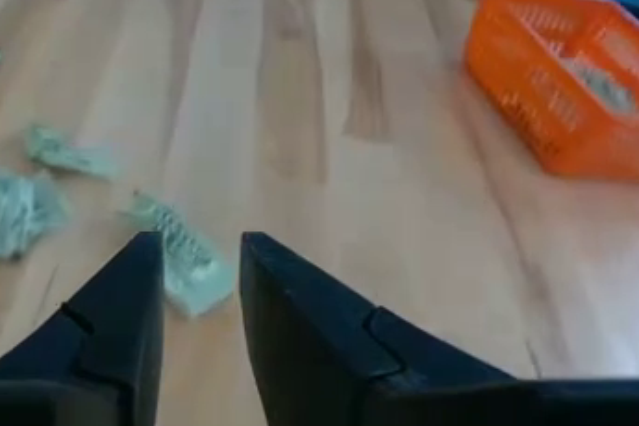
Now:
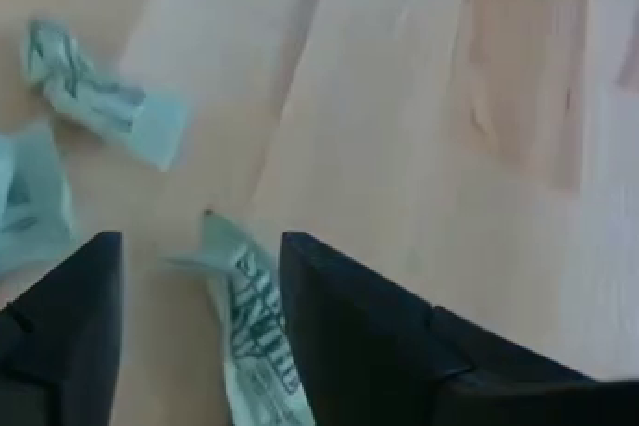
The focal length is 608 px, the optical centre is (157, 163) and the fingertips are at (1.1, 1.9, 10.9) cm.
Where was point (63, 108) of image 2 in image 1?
[52, 160]
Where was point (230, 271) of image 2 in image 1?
[150, 215]
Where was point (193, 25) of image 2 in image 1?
[113, 121]
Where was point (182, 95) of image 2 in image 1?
[112, 153]
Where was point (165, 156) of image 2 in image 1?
[110, 175]
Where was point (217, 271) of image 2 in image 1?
[144, 217]
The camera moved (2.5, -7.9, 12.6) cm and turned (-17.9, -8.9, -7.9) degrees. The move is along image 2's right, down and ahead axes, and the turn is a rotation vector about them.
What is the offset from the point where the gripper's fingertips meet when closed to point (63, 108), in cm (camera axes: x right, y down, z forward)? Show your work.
In image 1: (52, 160)
Lens distortion: small
Without the rotation = (52, 160) rotated by (17.9, 8.9, 7.9) degrees = (160, -44)
Shift in y = -44 − 108 = -152 px
Pixels from centre = -44 − 163 = -207 px
Depth = (focal length × move down − pixels from centre × move ahead) / shift = (608 × (-7.9) − (-207) × 12.6) / (-152) = (-4803.2 − (-2608.2)) / (-152) = -2195 / (-152) = 14.4 cm
Right of the camera = (x − centre x) × depth / focal length = (63 − 157) × 14.4 / 608 = -2.2 cm
Down from the camera = (y − centre y) × depth / focal length = (108 − 163) × 14.4 / 608 = -1.3 cm
Offset = (right, down, depth) − fingertips = (-2.2, -1.3, 14.4) − (1.1, 1.9, 10.9) = (-3.3, -3.2, 3.5) cm
Between the fingers? no
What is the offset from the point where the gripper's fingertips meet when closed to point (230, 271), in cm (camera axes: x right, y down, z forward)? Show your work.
In image 1: (150, 215)
Lens distortion: small
Without the rotation = (150, 215) rotated by (17.9, 8.9, 7.9) degrees = (253, 28)
Shift in y = 28 − 271 = -243 px
Pixels from centre = 28 − 163 = -135 px
Depth = (focal length × move down − pixels from centre × move ahead) / shift = (608 × (-7.9) − (-135) × 12.6) / (-243) = (-4803.2 − (-1701)) / (-243) = -3102.2 / (-243) = 12.8 cm
Right of the camera = (x − centre x) × depth / focal length = (230 − 157) × 12.8 / 608 = 1.5 cm
Down from the camera = (y − centre y) × depth / focal length = (271 − 163) × 12.8 / 608 = 2.3 cm
Offset = (right, down, depth) − fingertips = (1.5, 2.3, 12.8) − (1.1, 1.9, 10.9) = (0.4, 0.4, 1.9) cm
Between the fingers? no
